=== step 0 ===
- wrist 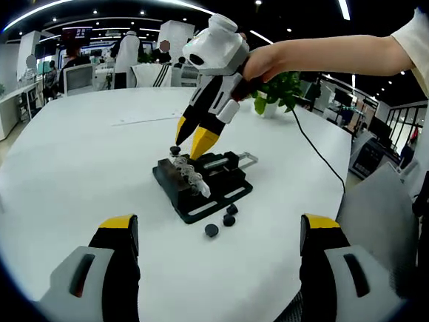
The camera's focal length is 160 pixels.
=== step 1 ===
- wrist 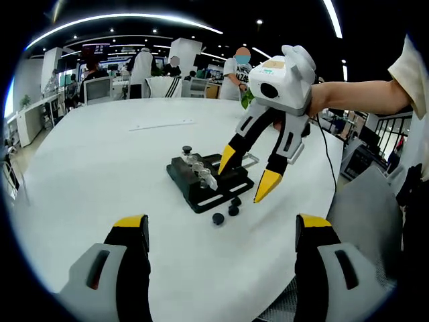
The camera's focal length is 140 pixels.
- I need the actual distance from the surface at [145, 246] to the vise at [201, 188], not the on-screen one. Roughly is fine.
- ~163 mm
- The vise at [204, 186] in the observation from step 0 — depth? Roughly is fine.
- ~226 mm
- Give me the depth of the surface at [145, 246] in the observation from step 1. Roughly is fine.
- ~71 mm
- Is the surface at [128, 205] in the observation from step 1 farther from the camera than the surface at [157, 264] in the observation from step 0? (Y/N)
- Y
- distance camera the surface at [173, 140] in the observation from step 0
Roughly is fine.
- ~418 mm
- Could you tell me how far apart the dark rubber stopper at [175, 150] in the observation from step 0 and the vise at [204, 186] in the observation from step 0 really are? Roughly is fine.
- ~81 mm
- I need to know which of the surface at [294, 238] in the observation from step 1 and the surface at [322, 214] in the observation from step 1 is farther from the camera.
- the surface at [322, 214] in the observation from step 1
